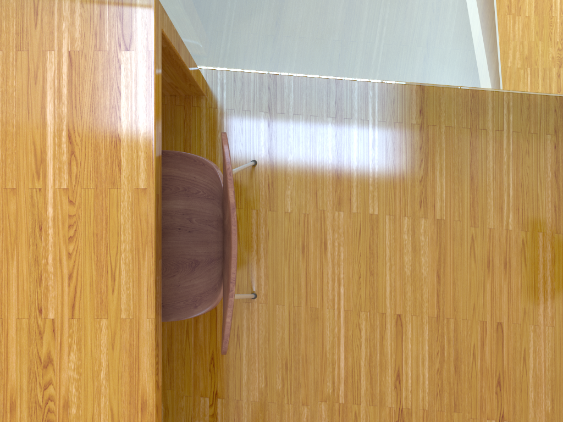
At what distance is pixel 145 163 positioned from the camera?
0.90 m

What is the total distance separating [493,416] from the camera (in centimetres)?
150

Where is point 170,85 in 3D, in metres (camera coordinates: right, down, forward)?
(-0.31, -0.35, 1.38)

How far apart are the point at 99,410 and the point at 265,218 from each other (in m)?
0.75

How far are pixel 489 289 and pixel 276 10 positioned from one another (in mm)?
1049

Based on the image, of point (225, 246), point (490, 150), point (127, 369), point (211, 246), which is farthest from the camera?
point (490, 150)

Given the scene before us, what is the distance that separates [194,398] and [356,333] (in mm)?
538

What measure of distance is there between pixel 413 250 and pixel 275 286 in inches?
17.4

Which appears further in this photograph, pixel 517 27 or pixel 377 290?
pixel 377 290

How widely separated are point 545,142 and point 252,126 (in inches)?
35.7

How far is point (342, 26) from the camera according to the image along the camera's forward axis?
1081 millimetres

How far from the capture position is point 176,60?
1146 millimetres

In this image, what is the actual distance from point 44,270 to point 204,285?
0.35 metres

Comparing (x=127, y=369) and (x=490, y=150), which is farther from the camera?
(x=490, y=150)

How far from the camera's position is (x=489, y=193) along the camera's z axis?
1.50m

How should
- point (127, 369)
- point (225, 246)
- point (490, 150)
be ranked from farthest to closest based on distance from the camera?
1. point (490, 150)
2. point (225, 246)
3. point (127, 369)

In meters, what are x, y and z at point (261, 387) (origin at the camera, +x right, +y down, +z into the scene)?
(-0.06, 0.54, 1.50)

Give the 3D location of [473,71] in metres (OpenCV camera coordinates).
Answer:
(0.52, -0.38, 1.32)

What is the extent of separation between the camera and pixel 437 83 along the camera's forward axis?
147 cm

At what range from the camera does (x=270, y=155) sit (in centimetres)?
150

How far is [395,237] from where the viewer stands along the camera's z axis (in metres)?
1.50

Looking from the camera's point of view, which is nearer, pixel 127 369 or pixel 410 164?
pixel 127 369

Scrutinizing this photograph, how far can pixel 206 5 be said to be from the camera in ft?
3.37
